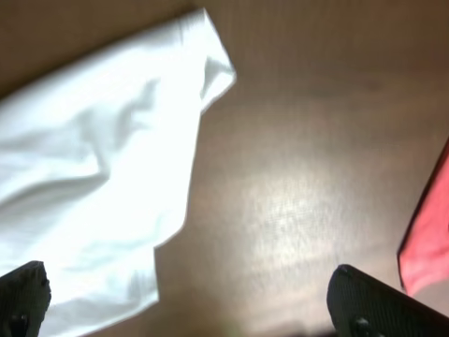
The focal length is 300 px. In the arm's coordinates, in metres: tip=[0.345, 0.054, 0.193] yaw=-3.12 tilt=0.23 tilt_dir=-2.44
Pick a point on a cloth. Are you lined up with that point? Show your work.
Cloth: pixel (54, 187)
Going straight down, the gripper lands at: (150, 146)
Error right in the picture ≈ -0.089 m
Error up in the picture ≈ -0.035 m
Picture right, in the arm's axes = (cos(yaw), sin(yaw)) = (cos(-3.12), sin(-3.12)) = (-1.000, -0.022)
Picture up, in the arm's axes = (-sin(yaw), cos(yaw)) = (0.022, -1.000)
Move = error right × picture right + error up × picture up = -0.089 × (-1.000, -0.022) + (-0.035) × (0.022, -1.000) = (0.088, 0.037) m
New position = tip + move = (0.345, 0.054) + (0.088, 0.037) = (0.433, 0.091) m
Distance to move = √(0.088² + 0.037²) = 0.095 m
Lined up (within 0.02 m)? 0.095 ≥ 0.02, so no
